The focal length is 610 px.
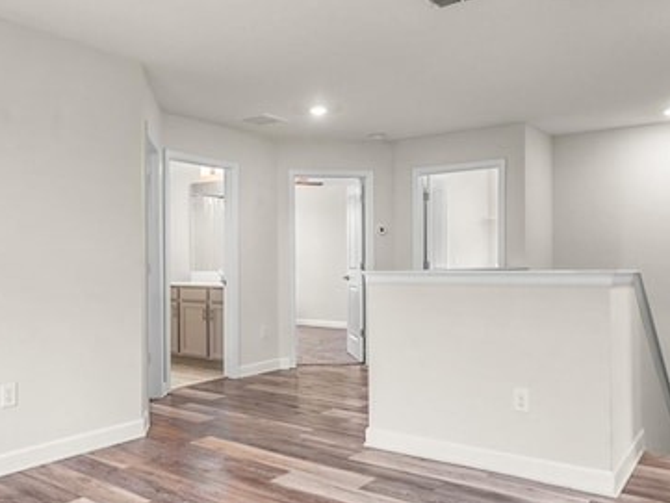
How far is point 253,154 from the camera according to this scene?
6050 mm

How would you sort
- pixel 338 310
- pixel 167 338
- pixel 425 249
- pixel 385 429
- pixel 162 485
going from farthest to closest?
pixel 338 310
pixel 425 249
pixel 167 338
pixel 385 429
pixel 162 485

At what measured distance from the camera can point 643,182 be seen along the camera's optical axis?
19.8 ft

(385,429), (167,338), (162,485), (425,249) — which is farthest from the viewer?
(425,249)

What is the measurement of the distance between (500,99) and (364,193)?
6.76 ft

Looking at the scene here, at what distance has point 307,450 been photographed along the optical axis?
358cm

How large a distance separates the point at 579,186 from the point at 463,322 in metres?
3.60

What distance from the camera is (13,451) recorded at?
308cm

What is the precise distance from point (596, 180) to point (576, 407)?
3788mm

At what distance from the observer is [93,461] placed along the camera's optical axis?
327cm

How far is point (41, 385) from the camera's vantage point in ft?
10.6

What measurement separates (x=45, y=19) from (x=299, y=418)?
2978 millimetres

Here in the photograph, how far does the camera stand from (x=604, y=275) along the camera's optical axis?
3.03 meters

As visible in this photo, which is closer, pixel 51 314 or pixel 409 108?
pixel 51 314

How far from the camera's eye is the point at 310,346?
8.17m

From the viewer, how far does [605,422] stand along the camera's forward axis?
118 inches

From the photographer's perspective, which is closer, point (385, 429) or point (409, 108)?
point (385, 429)

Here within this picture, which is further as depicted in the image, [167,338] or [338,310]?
[338,310]

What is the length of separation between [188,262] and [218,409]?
3499 mm

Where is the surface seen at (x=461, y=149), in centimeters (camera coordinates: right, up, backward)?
(125, 102, -628)

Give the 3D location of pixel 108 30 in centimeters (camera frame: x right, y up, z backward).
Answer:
(-126, 122, -332)

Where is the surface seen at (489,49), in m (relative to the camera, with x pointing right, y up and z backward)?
(0.93, 1.24, -3.87)

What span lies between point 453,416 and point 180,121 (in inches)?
136
